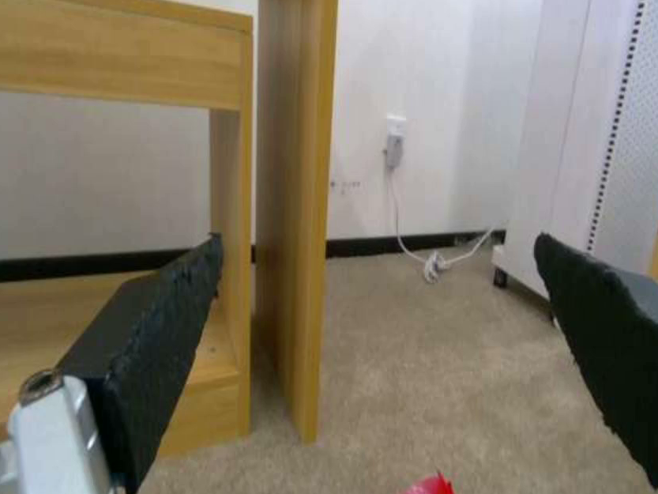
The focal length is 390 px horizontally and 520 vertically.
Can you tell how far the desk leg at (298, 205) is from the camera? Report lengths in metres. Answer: about 0.624 m
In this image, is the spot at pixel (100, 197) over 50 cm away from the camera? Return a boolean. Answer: true
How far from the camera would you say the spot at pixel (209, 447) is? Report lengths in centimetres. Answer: about 65.0 cm
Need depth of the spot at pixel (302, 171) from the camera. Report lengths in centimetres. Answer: about 60.1 cm
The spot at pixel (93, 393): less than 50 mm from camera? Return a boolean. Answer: false
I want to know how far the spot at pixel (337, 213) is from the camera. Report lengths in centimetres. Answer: about 134.0 cm
